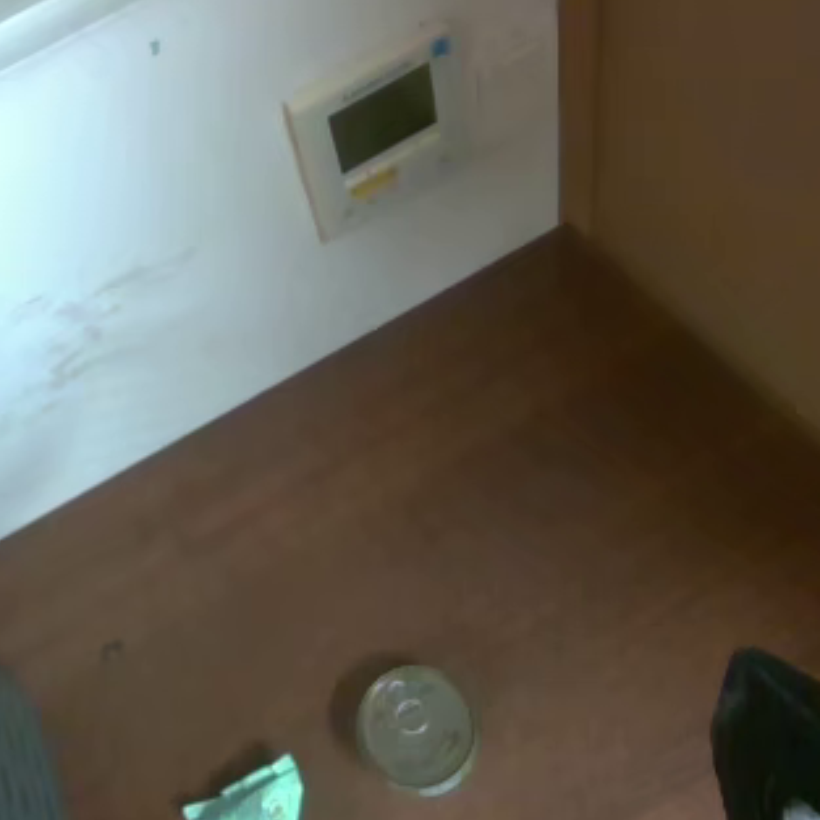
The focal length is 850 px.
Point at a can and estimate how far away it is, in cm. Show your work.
Pixel: (417, 732)
Edges: (372, 685), (465, 778)
Size in the image = sqrt((465 - 372)**2 + (778 - 685)**2) = 132 px
True size ~ 7.7 cm
Distance from the camera = focal length * true size / size in the image = 850 * 7.7 / 132 = 49.6 cm
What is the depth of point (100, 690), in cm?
62.9
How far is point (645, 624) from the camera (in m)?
0.567
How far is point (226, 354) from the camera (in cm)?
69.6
